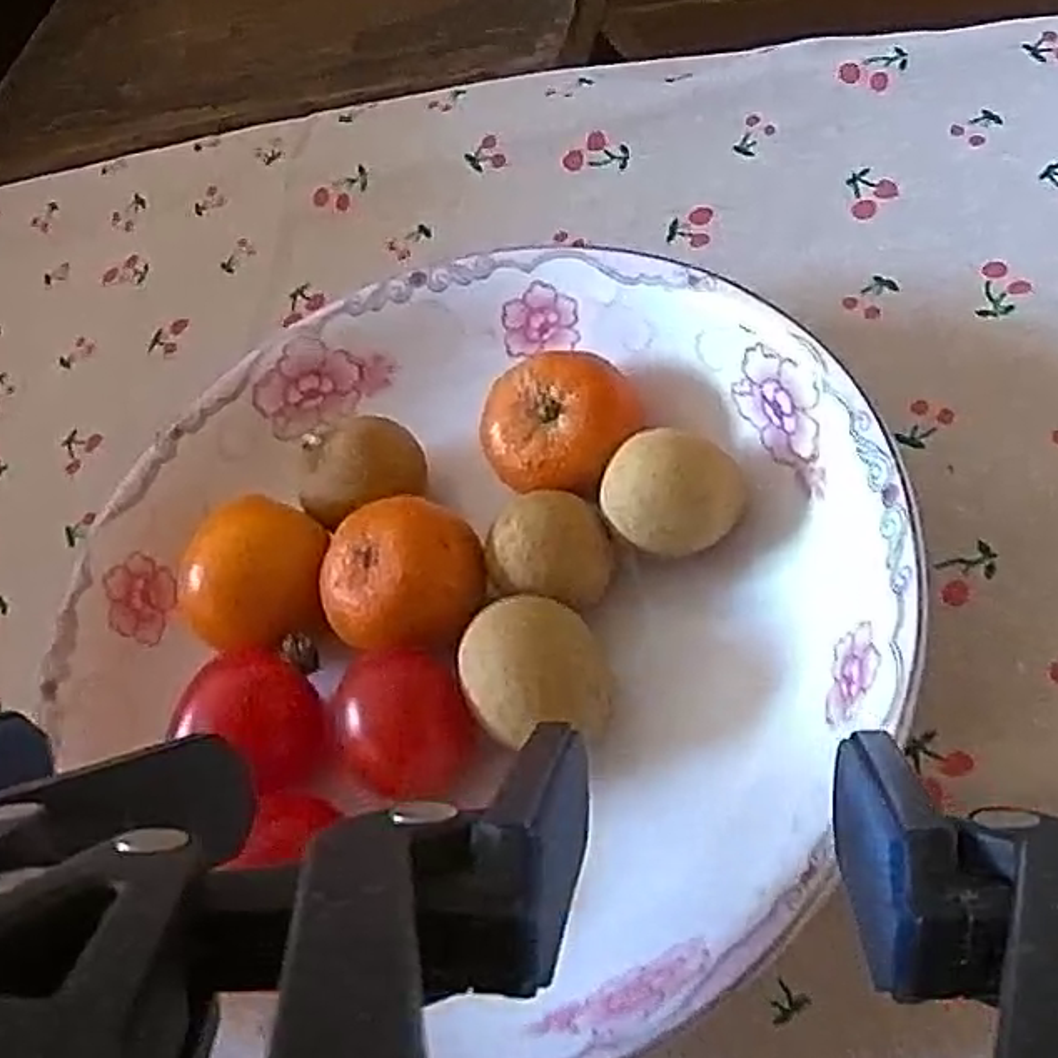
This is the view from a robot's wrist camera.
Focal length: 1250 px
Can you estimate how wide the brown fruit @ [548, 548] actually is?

2.5 cm

